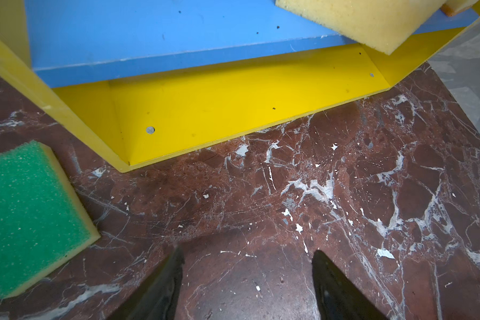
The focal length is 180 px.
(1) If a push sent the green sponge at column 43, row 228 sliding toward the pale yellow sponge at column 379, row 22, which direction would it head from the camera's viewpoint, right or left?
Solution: right
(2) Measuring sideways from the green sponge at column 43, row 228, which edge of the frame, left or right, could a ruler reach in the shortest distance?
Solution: left
